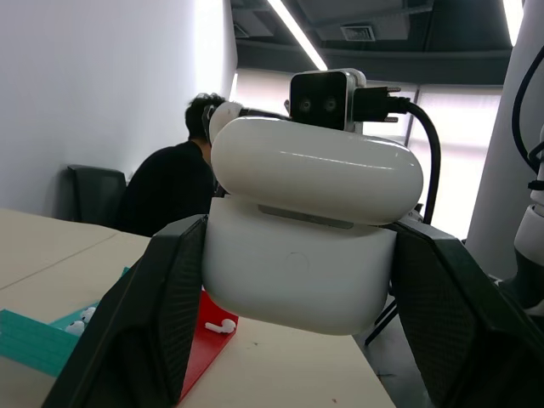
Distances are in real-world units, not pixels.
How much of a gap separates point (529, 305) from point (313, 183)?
1.222 ft

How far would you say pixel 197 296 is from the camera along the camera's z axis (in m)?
0.086

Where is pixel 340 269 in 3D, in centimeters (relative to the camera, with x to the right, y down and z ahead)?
(1.8, 1.6, 8.5)

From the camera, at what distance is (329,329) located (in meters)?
0.085

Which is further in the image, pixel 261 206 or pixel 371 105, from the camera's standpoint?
pixel 371 105

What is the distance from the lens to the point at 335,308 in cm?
8.3

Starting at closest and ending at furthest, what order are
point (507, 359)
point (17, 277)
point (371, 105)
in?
point (507, 359) → point (371, 105) → point (17, 277)

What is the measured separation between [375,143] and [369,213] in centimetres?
1.7

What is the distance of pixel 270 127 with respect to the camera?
83 millimetres

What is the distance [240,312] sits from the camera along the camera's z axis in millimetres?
89

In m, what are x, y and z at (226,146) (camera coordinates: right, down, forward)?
(-0.011, -0.014, 0.083)

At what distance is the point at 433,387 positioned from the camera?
0.070 metres

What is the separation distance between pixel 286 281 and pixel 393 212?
0.031m

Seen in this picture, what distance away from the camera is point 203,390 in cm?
27.1

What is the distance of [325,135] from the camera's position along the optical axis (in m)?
0.082

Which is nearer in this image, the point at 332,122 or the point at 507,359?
the point at 507,359

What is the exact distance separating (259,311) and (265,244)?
0.018 meters

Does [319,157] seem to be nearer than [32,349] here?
Yes

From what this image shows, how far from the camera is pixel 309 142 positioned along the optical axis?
0.265 ft

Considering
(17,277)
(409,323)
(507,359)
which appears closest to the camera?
(507,359)

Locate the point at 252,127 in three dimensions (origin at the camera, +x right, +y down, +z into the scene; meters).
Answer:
(-0.005, -0.019, 0.083)
